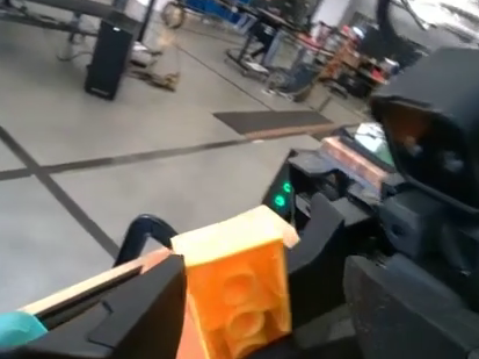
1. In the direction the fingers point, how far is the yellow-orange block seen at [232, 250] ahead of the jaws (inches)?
0.3
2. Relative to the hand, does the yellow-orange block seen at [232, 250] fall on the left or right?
left
